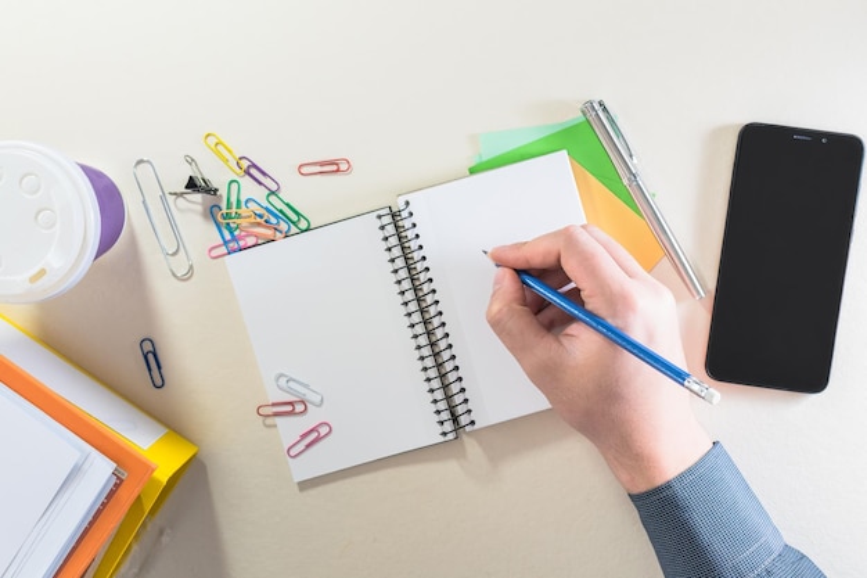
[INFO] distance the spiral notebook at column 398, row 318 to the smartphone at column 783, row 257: 22.9 cm
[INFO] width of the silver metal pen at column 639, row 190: 0.9 cm
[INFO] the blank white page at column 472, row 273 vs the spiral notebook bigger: the spiral notebook
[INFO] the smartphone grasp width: 7.2 cm
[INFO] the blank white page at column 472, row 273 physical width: 9.4 cm
